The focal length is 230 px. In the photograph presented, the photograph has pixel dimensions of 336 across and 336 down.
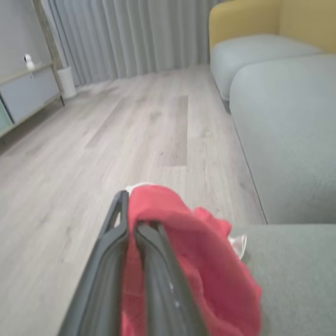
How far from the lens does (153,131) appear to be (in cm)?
167.4

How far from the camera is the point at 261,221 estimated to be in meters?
0.875

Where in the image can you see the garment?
[205, 266]

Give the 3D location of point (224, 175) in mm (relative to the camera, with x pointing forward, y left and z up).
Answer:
(1131, -264, -37)

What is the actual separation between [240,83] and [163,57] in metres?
2.480

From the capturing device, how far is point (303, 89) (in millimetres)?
883

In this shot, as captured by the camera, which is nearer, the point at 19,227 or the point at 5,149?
the point at 19,227

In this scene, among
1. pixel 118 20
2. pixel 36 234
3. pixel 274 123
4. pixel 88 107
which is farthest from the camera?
pixel 118 20

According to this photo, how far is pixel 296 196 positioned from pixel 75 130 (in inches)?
71.75

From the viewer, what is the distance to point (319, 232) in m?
0.368

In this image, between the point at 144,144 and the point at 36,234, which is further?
the point at 144,144

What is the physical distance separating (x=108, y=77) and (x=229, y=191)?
3.230 m

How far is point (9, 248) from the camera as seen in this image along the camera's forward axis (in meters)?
0.871

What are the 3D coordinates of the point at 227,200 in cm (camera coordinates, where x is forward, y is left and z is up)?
(98.8, -24.0, -13.7)

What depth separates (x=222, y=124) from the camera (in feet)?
5.247

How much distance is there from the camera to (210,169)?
1185 mm

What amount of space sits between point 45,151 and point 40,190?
557 millimetres

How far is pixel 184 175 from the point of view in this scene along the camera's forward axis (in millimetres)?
1168
